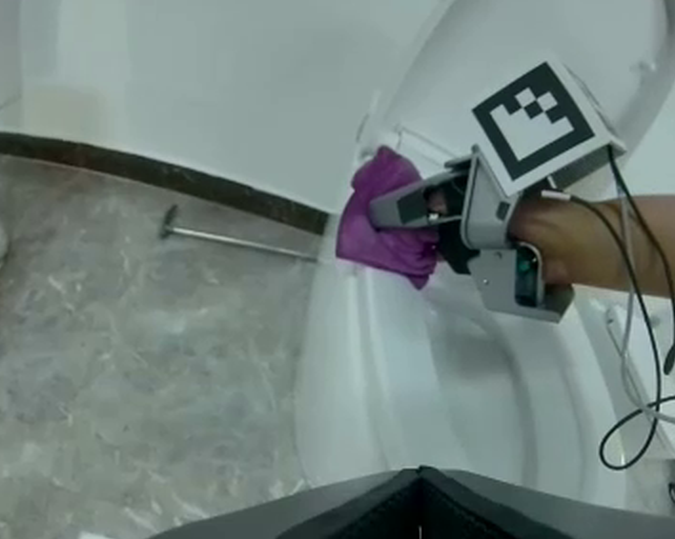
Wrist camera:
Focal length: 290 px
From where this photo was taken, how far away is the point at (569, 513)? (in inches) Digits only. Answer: 1.8
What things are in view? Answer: A toilet, a purple cloth, a hand-held gripper with a black-and-white marker, an arm, cables, and a thin metal rod by a grey floor.
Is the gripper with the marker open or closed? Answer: Closed on a cloth
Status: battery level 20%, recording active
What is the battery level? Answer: 20%
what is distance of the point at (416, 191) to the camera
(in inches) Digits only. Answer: 8.2
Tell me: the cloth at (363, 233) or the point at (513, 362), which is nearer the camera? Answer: cloth at (363, 233)
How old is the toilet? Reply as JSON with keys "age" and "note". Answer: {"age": null, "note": "can't tell from the photo"}
